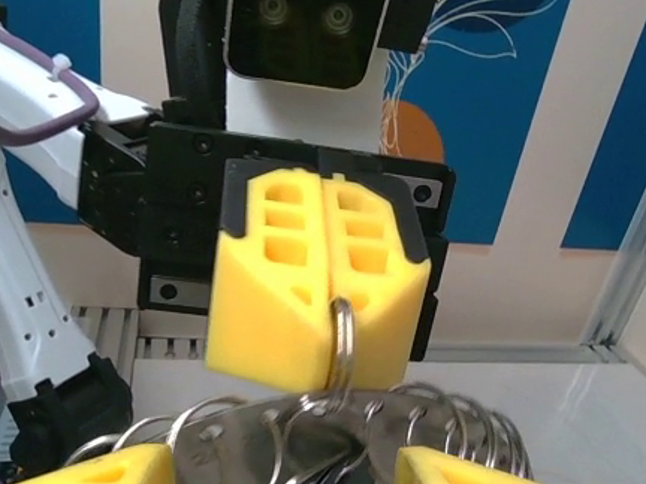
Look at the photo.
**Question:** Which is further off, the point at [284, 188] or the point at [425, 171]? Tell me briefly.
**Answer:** The more distant is the point at [425, 171].

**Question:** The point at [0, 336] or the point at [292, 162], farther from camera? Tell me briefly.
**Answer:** I think the point at [0, 336].

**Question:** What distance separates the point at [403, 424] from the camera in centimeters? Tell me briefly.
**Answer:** I'd estimate 13.1 cm.

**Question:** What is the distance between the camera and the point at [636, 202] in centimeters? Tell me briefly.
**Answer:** Around 87.9 cm.

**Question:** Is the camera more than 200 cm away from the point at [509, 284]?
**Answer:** No.

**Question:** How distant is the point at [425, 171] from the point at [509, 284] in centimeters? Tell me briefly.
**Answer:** My estimate is 75.5 cm.

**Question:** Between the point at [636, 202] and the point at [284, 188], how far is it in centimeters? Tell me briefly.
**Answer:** It's about 86.0 cm.

